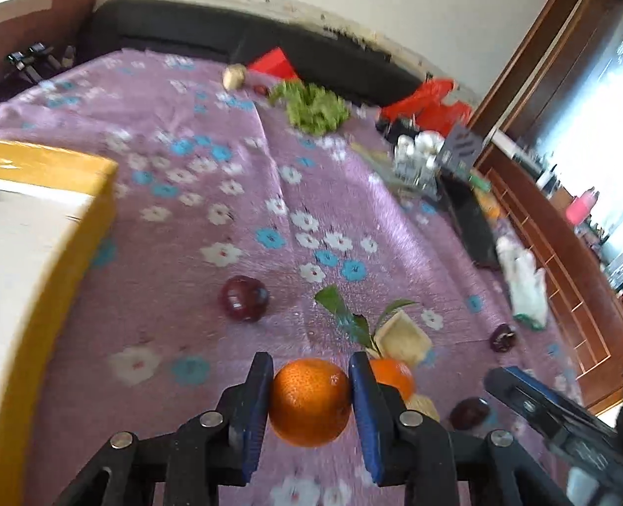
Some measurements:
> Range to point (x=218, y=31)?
around 1053 millimetres
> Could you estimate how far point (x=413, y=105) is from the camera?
around 1058 millimetres
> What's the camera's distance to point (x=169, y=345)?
around 148 millimetres
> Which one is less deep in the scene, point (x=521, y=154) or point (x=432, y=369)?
point (x=432, y=369)
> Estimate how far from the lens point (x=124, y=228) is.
around 186 millimetres
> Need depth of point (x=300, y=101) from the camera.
around 430 millimetres
